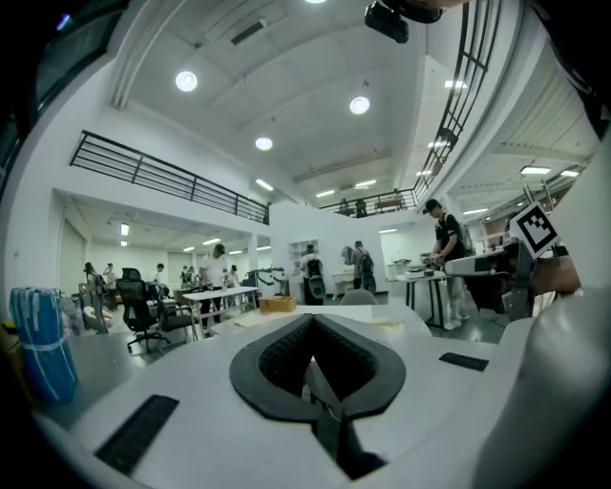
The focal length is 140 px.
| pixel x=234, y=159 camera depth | 437 cm |
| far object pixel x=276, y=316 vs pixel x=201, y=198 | Pixel x=201, y=198 |
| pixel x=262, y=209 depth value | 587 cm |
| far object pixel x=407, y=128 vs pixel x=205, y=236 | Pixel x=205, y=236 |
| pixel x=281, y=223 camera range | 541 cm |
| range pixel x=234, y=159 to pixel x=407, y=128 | 618 cm |
